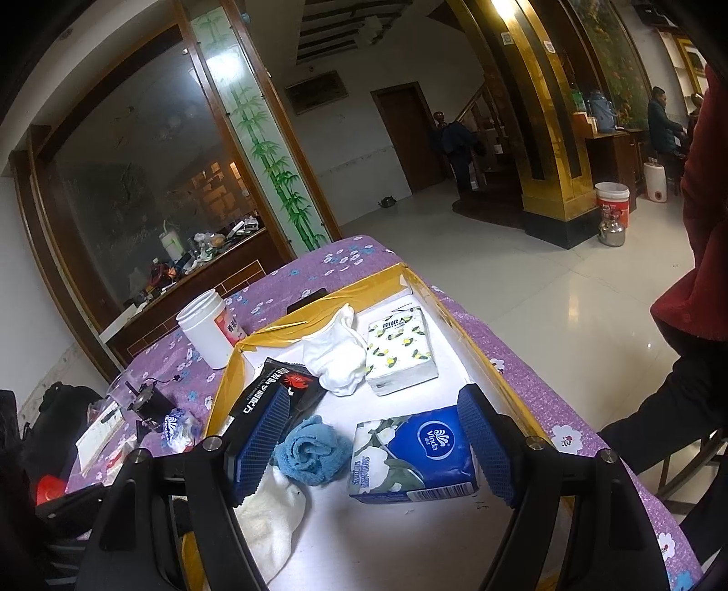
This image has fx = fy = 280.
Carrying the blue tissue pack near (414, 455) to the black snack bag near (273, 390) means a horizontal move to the left in the frame.
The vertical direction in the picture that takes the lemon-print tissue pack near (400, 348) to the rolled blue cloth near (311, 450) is down.
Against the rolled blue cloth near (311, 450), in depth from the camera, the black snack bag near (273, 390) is closer.
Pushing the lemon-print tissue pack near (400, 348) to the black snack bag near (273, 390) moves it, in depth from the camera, closer
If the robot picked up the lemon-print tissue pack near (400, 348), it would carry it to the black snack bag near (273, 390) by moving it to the left in the frame.
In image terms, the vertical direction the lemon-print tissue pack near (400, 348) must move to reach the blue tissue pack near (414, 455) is down.
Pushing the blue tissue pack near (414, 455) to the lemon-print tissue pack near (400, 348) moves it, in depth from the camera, farther
